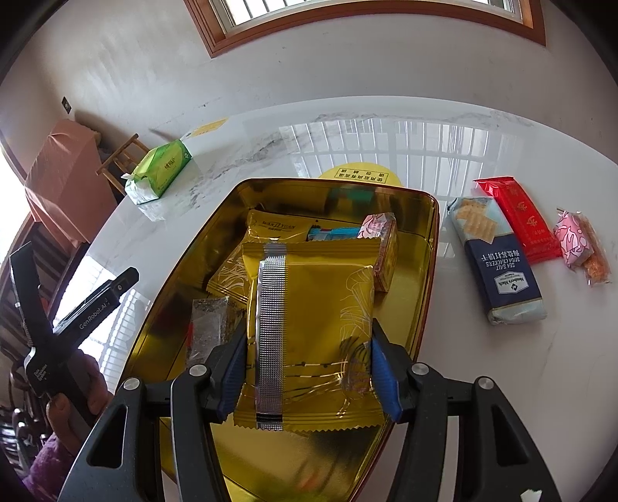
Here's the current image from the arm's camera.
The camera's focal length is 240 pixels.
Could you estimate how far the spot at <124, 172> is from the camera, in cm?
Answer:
Roughly 120.2 cm.
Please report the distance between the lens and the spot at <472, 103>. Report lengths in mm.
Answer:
Roughly 658 mm.
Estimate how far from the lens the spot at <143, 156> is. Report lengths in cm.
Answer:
Roughly 126.4 cm.
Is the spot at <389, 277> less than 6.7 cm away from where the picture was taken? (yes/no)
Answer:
No.
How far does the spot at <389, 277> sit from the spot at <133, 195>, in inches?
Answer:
Roughly 19.2 in.
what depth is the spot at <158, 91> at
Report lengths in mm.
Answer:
Roughly 953 mm.
